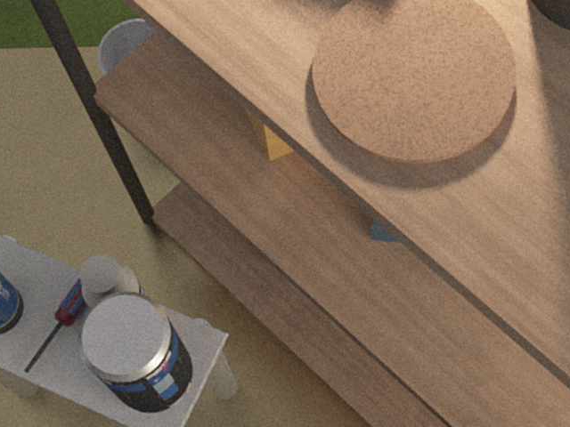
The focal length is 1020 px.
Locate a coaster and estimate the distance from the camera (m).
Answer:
(413, 76), 0.526 m

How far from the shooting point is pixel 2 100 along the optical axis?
1179 millimetres

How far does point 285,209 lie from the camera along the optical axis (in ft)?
2.622

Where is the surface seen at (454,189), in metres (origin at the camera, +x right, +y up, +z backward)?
(0.084, 0.012, -0.505)

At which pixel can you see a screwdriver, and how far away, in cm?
[64,317], 84.0 cm

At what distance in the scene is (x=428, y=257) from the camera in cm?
49.6

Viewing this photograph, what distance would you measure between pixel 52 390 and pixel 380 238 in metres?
0.296

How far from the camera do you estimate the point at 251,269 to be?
3.506 feet

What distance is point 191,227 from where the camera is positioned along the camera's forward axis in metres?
1.090

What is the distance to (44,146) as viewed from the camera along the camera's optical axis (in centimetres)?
115.4

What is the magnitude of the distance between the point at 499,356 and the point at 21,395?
514mm

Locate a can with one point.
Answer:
(135,351)

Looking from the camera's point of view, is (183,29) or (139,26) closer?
(183,29)

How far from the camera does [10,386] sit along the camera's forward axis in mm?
994

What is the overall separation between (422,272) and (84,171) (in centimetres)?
49.9

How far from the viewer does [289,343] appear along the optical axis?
3.399 feet

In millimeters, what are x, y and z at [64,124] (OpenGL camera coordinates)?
(-249, 100, -1163)
